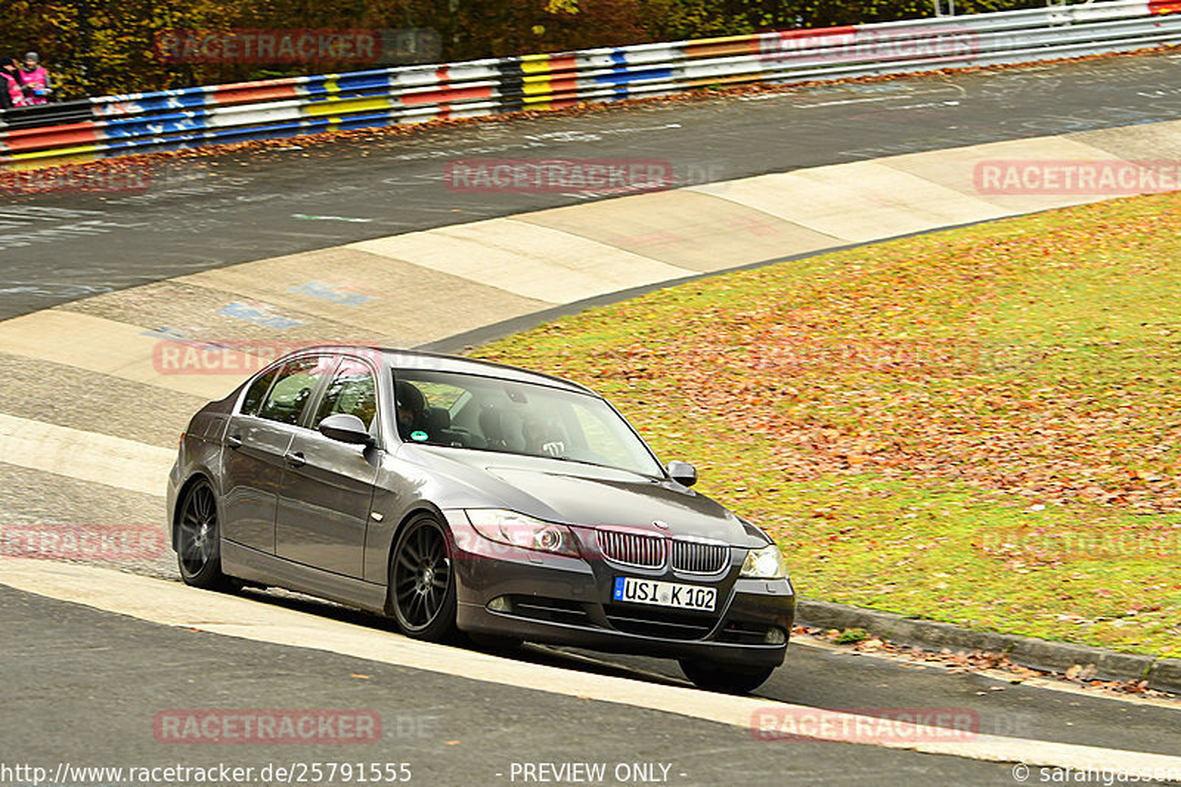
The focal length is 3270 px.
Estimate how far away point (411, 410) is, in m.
18.062
